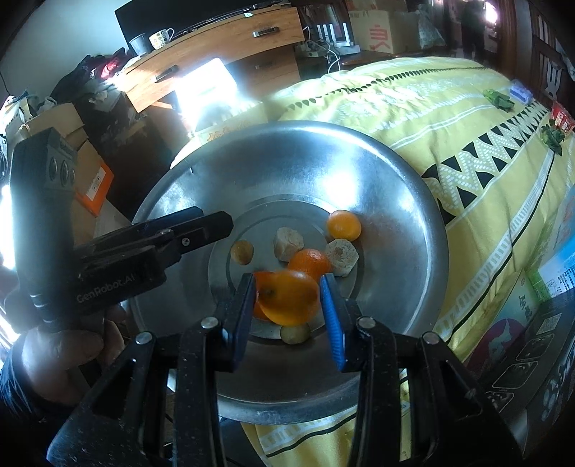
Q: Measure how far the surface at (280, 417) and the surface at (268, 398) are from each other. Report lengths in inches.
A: Best guess: 0.8 in.
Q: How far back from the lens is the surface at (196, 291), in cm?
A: Depth: 21.4 cm.
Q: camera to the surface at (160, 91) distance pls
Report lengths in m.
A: 0.662 m from the camera.
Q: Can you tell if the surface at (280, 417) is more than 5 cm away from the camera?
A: Yes
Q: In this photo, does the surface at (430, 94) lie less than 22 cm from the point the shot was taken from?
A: No
